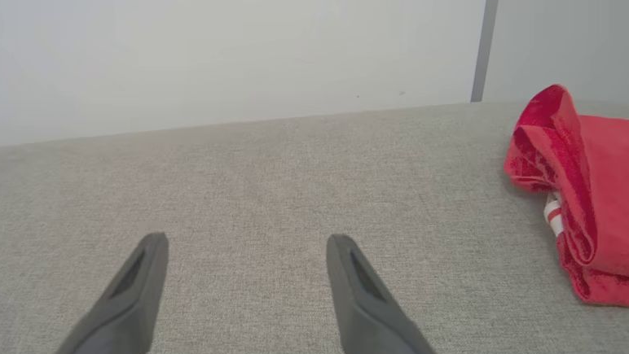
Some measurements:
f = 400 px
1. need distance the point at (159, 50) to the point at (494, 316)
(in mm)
538
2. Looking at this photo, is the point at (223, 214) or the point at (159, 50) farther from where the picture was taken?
point at (159, 50)
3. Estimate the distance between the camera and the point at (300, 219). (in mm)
277
